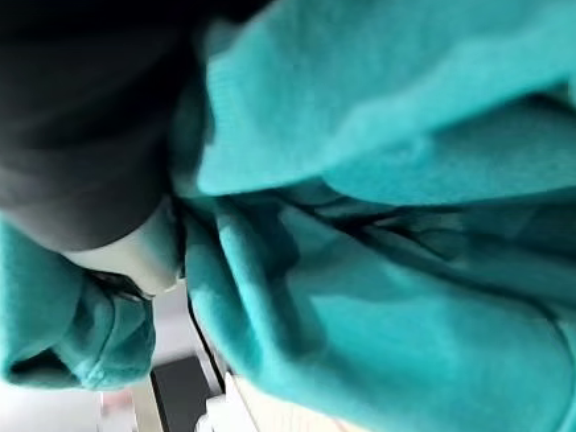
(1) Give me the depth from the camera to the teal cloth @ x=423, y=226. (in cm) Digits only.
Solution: 7.8
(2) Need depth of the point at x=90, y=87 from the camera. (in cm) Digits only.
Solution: 5.1
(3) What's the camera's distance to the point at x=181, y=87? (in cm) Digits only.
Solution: 6.2
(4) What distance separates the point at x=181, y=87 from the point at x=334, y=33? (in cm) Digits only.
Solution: 2.5
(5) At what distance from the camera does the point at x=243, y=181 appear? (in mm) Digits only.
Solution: 63
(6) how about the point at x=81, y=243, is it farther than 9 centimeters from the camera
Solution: No.
